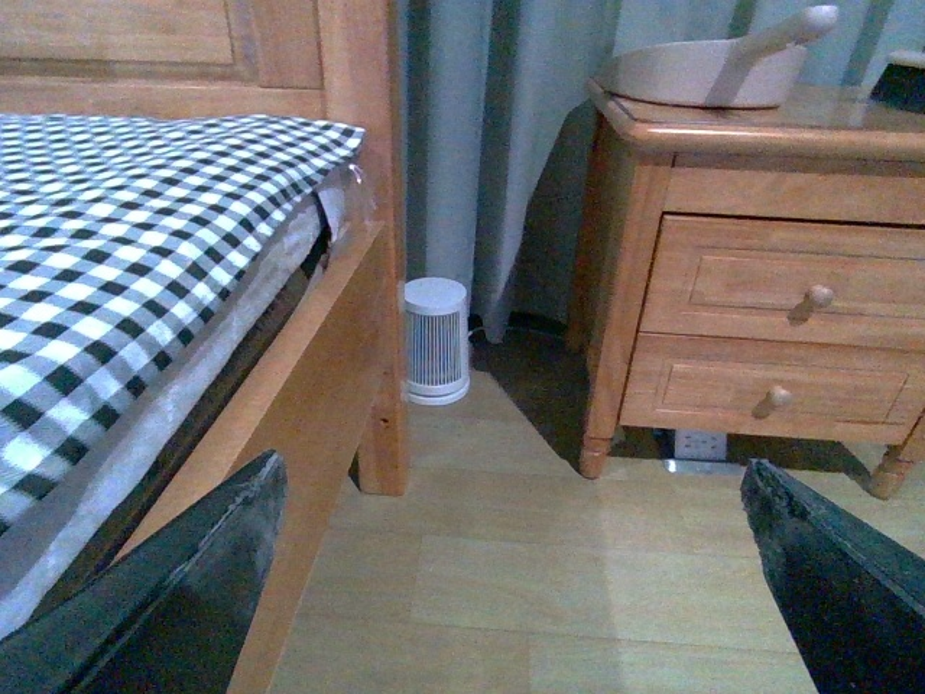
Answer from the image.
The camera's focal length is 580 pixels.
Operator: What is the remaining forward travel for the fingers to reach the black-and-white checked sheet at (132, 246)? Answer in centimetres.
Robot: About 16.7 cm, forward only.
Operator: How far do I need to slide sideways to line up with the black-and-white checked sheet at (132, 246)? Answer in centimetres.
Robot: Just about 15.5 cm left.
